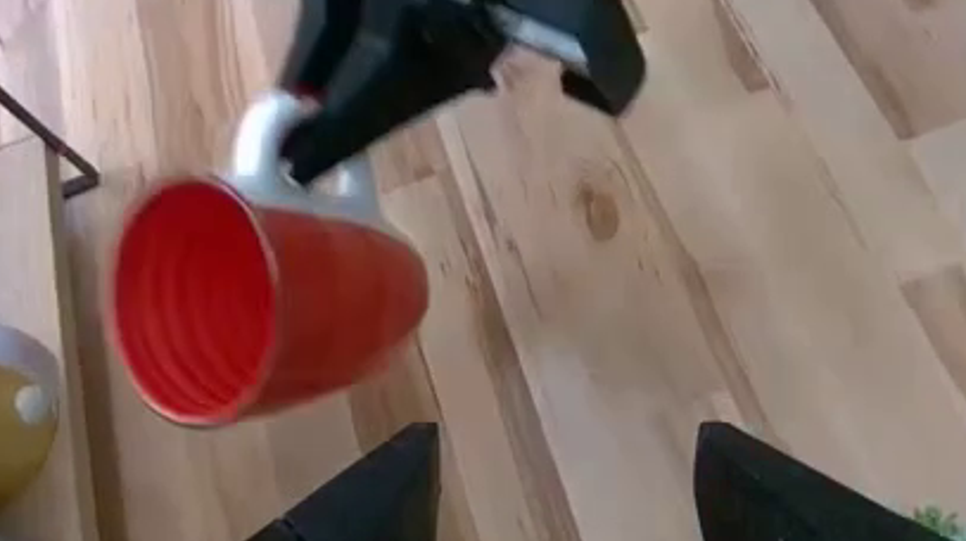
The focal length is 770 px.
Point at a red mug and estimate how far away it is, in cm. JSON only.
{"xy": [231, 238], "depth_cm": 27.7}
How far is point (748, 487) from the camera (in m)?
0.087
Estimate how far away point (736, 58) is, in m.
0.425
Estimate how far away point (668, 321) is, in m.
0.376
